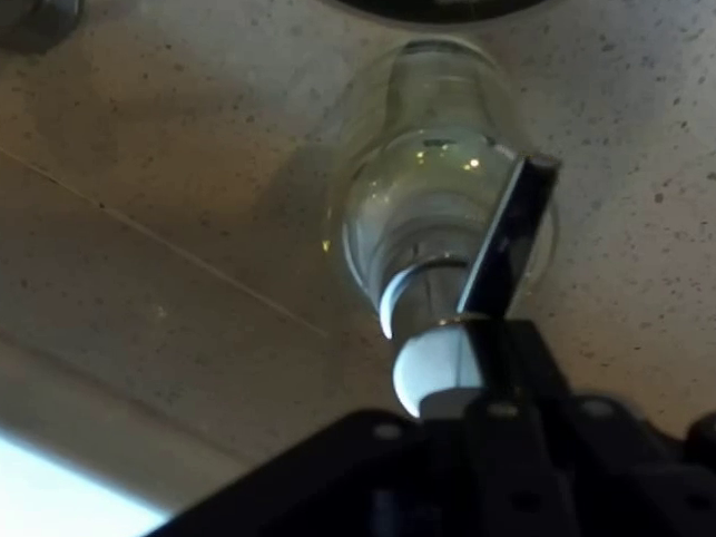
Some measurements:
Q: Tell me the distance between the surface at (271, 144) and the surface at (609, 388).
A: 20.1 centimetres
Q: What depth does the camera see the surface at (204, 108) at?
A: 34.2 centimetres
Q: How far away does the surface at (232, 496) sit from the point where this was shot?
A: 10.4 centimetres
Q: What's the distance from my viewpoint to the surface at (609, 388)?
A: 39.8 centimetres
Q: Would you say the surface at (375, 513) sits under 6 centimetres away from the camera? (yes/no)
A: no
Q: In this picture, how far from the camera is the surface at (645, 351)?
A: 38.8 centimetres
